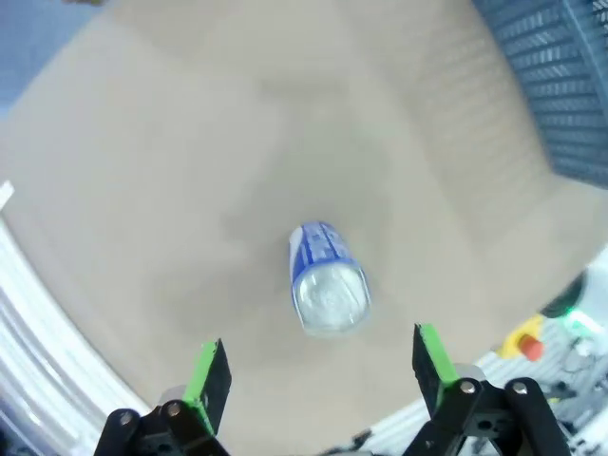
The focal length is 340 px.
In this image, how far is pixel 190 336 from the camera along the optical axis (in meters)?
0.355

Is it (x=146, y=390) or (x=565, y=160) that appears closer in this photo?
(x=565, y=160)

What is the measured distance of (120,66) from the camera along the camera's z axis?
0.892 feet

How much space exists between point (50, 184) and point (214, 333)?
0.248 m

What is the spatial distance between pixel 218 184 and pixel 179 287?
0.115 metres

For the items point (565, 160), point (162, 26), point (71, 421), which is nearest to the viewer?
point (162, 26)

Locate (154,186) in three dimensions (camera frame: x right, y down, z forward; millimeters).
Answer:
(-153, -58, 309)

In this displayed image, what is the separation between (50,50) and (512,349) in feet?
2.588

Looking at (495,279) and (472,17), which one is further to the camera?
(495,279)

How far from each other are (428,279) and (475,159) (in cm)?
14.1

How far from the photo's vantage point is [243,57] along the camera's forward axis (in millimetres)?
284

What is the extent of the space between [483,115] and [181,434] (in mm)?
374

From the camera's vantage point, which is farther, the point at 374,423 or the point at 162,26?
the point at 374,423

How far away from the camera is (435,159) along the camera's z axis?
32.7cm

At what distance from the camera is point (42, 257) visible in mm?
314

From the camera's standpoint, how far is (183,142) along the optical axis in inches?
11.85

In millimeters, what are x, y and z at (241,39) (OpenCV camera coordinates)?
(-65, -194, 279)

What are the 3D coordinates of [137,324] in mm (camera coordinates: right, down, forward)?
(-195, 88, 346)

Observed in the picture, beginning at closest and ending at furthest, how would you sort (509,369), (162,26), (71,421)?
(162,26)
(71,421)
(509,369)

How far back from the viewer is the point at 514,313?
391 mm

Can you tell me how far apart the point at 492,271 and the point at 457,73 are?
228 millimetres

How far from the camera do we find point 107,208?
0.309 metres

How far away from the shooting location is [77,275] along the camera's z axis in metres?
0.324
